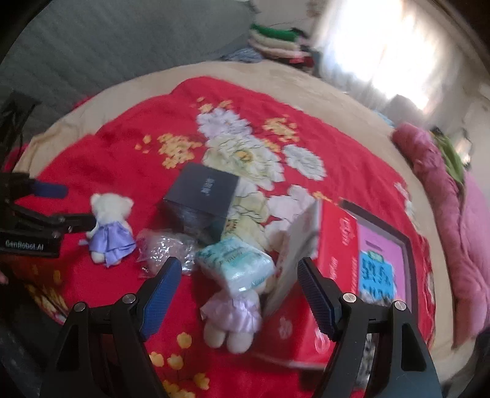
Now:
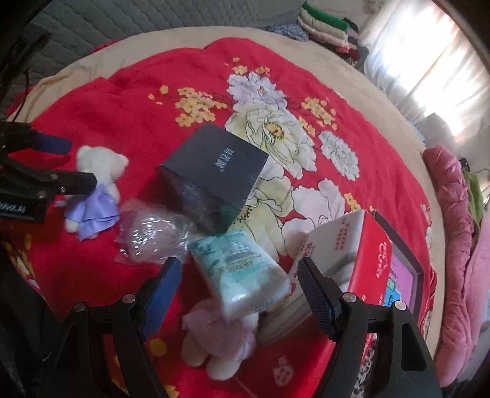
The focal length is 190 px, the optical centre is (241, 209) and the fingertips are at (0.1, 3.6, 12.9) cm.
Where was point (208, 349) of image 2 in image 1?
[224, 327]
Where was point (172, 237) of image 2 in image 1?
[180, 251]
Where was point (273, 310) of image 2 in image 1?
[270, 291]
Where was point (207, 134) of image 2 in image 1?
[190, 171]
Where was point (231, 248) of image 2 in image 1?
[226, 248]
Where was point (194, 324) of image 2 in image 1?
[209, 311]
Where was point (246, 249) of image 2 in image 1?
[236, 246]
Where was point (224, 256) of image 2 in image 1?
[222, 254]
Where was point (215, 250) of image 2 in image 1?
[214, 252]
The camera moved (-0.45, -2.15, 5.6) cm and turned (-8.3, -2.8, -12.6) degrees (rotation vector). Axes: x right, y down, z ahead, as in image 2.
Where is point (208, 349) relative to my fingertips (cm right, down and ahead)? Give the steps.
Match in image 1: (224, 327)
Lens distortion: too large to triangulate
Estimated depth ≈ 11.0 cm
Right of the camera ≈ -2.4 cm
Down from the camera ≈ 10.4 cm
Offset = (right, down, depth) − fingertips = (-2.4, 10.4, 11.0) − (0.1, 3.6, 12.9) = (-2.5, 6.8, -1.9) cm
If I closed now, would that point be between the fingertips? no
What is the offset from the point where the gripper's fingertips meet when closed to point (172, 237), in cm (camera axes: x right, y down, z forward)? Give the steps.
Match in image 1: (180, 251)
Lens distortion: small
Corrected for the turn = (180, 251) rotated by (8.3, 2.8, 12.6) degrees = (186, 210)
Parallax in y = 210 − 237 = -27 px
Pixels from centre = 210 − 209 = 1 px
Depth = (focal length × move down − pixels from centre × move ahead) / parallax = (190 × (-2.15) − 1 × 5.6) / (-27) = (-408.5 − 5.6) / (-27) = -414.1 / (-27) = 15.3 cm
Right of the camera ≈ -5.9 cm
Down from the camera ≈ 2.4 cm
Offset = (right, down, depth) − fingertips = (-5.9, 2.4, 15.3) − (0.1, 3.6, 12.9) = (-6.0, -1.2, 2.4) cm
If I closed now, would that point be between the fingertips? no
